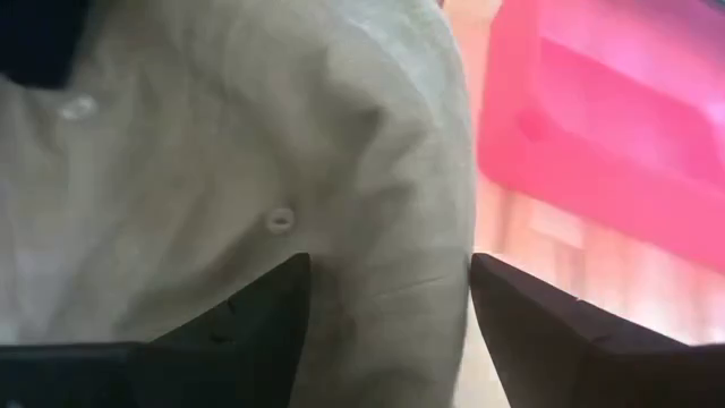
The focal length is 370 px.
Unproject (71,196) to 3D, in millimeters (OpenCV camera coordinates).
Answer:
(-98, -3, 124)

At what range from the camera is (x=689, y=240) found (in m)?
0.235

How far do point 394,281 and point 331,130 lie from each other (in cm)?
5.2

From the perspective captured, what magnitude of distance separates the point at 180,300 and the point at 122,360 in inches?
3.89

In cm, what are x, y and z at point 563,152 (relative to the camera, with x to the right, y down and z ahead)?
(10.7, -2.8, 19.3)

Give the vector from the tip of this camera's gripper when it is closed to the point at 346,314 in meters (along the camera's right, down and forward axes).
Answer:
(-0.015, 0.014, 0.001)

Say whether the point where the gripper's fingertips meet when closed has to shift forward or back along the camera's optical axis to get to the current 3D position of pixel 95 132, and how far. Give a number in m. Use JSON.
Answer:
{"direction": "forward", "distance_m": 0.022}

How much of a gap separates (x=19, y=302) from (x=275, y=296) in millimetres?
97

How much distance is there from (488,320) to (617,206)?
18.2cm

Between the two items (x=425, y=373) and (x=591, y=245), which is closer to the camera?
(x=425, y=373)

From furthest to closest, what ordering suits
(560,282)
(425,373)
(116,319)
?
(560,282) → (116,319) → (425,373)

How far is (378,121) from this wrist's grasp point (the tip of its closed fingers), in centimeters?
4.4

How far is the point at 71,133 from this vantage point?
12.9 cm

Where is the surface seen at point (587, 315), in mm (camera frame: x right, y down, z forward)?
(43, 21, 69)

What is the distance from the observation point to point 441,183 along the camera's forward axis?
10.7 cm

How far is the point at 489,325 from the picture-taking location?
9.3 centimetres

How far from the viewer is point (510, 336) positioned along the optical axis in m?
0.083

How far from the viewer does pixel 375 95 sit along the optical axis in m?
0.109

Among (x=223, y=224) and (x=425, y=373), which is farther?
(x=223, y=224)

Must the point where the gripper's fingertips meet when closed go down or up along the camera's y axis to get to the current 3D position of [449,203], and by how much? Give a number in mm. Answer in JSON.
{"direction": "up", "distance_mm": 19}

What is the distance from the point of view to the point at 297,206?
0.419 ft

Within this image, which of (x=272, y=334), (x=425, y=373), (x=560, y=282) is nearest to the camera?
(x=272, y=334)

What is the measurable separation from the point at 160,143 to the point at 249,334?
10.4 cm

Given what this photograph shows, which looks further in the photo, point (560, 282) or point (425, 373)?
point (560, 282)

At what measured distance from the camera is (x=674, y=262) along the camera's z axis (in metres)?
0.249

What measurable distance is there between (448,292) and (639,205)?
0.609ft

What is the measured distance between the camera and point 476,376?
180 mm
